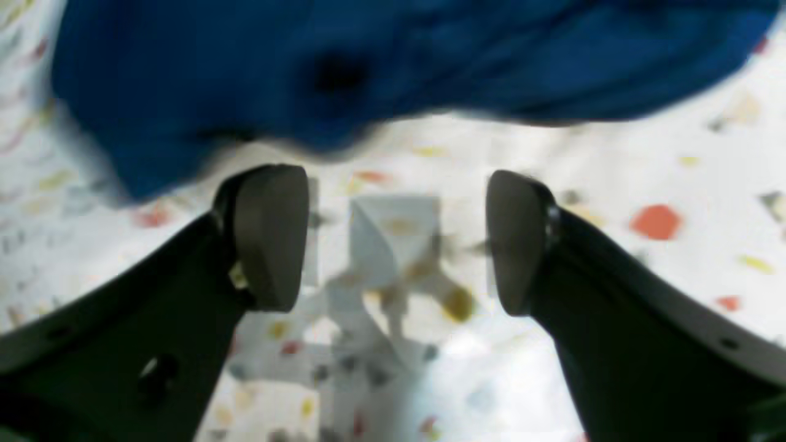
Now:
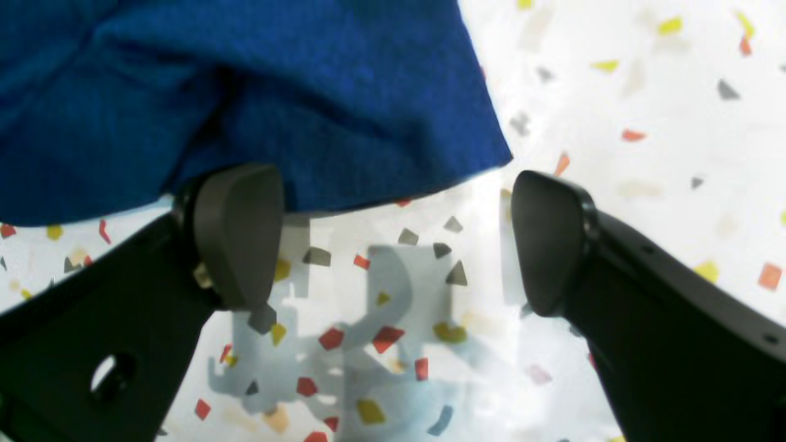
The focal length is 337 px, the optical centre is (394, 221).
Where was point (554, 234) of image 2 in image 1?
on the gripper
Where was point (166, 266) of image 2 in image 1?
on the gripper
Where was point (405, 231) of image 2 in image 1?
hidden
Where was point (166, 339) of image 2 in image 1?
on the gripper
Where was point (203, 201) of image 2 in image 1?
on the gripper
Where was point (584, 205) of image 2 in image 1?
on the gripper
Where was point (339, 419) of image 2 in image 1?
out of view
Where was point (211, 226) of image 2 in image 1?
on the gripper
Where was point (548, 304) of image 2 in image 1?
on the gripper
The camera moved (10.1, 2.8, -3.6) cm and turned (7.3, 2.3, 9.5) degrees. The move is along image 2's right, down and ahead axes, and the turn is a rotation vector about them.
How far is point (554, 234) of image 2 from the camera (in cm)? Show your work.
Match in image 1: it moves with the camera, so can't triangulate
Depth by eye ≈ 7.6 cm
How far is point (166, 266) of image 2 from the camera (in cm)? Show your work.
Match in image 1: it moves with the camera, so can't triangulate
Depth by eye ≈ 6.5 cm
